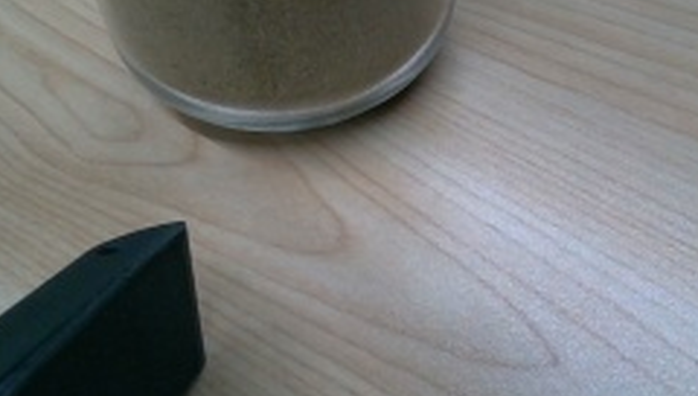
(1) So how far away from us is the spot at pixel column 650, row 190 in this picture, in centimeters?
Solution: 16.1
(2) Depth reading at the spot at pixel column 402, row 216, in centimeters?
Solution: 16.9
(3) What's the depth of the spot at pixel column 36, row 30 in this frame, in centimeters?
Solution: 23.3
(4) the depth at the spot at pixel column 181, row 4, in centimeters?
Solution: 15.7
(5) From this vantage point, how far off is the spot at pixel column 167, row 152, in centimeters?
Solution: 19.4
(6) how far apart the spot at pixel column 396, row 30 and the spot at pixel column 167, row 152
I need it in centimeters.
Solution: 7.6
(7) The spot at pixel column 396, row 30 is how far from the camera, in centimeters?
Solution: 17.0
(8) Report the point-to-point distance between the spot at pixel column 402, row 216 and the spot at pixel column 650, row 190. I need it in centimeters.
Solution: 6.7
